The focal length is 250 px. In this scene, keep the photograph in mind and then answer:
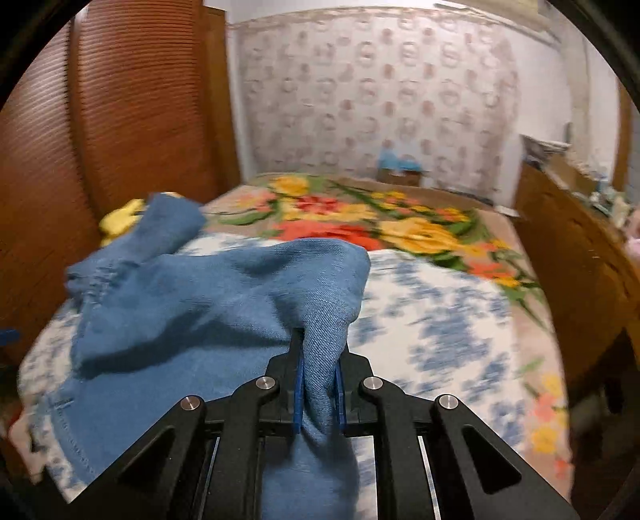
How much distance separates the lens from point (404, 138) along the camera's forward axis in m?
1.59

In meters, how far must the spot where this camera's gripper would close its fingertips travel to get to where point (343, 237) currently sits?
0.78

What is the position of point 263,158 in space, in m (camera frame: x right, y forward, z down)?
(-0.490, 2.049, -1.050)

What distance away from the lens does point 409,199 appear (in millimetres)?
1155

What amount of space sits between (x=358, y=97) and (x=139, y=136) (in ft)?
4.93

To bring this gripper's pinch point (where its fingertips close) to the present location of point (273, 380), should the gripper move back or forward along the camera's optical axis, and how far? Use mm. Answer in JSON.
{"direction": "back", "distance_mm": 52}

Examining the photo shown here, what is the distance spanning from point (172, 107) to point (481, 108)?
192.2 cm

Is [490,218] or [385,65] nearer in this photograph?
[490,218]

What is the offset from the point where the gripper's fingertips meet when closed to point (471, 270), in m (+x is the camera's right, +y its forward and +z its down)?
(0.512, 0.584, -0.048)

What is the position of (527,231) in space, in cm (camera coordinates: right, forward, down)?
(149.2, 128.1, -30.8)

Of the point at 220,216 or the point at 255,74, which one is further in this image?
the point at 255,74

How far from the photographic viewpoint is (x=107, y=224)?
1.868ft

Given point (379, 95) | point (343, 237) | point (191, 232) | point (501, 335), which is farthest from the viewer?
point (379, 95)

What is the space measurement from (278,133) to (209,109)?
93.5 cm

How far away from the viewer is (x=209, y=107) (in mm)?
1002

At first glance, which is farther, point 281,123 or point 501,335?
point 281,123

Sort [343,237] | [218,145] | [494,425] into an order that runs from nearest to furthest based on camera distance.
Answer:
[494,425], [343,237], [218,145]

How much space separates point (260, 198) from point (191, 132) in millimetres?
508

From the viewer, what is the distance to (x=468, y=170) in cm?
151.9

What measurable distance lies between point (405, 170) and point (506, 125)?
0.94 m

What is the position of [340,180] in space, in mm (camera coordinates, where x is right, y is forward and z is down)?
(127, 1328, -530)

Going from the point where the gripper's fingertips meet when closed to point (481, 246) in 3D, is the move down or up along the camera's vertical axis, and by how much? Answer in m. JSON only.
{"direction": "up", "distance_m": 0.146}

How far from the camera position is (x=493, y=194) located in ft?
5.04

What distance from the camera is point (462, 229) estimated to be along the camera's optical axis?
3.023 ft

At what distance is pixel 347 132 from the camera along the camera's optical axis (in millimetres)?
1690

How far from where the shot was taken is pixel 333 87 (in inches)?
58.25

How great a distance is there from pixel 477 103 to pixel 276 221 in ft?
5.43
